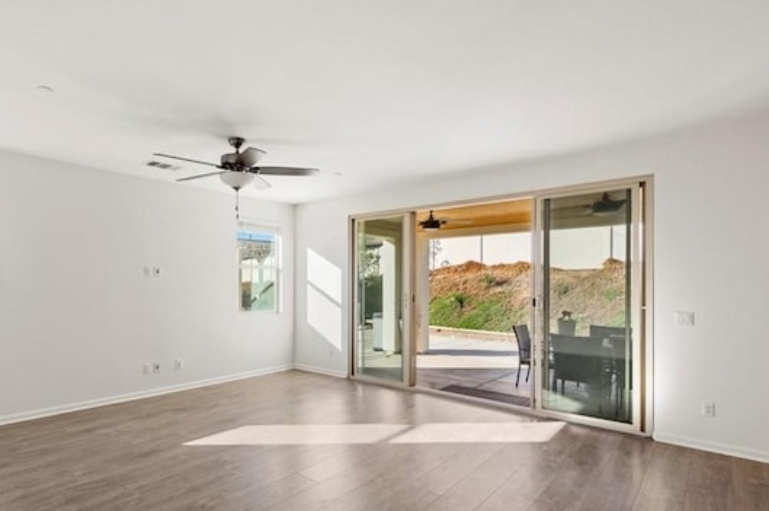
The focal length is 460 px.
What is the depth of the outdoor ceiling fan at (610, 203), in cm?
436.7
